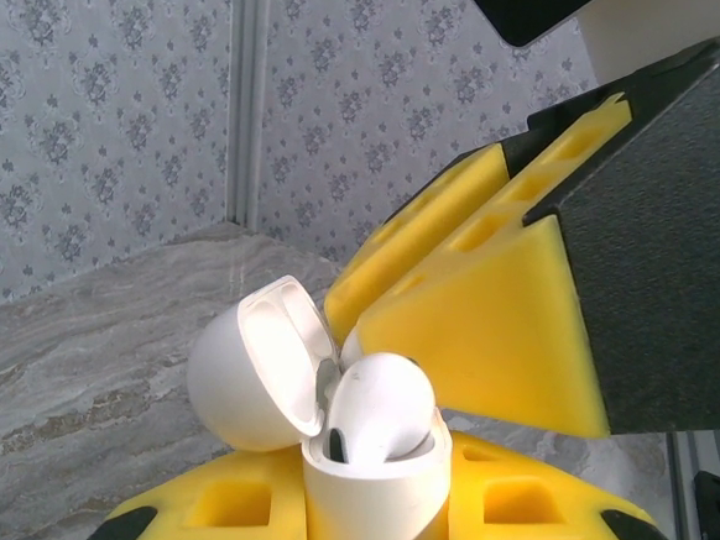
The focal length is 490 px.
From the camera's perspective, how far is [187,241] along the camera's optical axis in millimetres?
746

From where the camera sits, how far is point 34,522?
1.087 ft

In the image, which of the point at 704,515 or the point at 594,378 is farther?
the point at 704,515

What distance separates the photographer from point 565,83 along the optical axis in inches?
21.50

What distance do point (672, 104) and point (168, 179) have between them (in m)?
0.760

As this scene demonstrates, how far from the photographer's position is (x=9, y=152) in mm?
537

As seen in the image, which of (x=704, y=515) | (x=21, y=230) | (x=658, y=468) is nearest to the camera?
(x=704, y=515)

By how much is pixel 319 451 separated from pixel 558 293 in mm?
38

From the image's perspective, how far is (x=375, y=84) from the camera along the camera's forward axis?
2.159ft

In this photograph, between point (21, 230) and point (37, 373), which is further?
point (21, 230)

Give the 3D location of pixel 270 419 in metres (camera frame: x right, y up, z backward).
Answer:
(-0.012, -0.020, -0.064)

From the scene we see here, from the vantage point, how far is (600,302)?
0.066 m

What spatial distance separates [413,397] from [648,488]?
0.508m

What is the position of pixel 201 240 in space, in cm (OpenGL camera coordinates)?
(-24.8, 4.6, -75.8)

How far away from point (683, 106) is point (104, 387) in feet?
1.637

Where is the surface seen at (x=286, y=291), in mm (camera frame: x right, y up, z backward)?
(-12, -4, -81)

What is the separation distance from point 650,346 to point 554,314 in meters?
0.016

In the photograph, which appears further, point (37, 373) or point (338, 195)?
point (338, 195)

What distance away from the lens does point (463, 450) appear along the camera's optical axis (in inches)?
2.99

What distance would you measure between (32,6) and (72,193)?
0.208 m

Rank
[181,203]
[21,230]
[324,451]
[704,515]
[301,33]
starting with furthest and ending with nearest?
[181,203], [301,33], [21,230], [704,515], [324,451]

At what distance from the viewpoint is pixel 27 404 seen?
0.419 m

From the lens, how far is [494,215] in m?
0.079
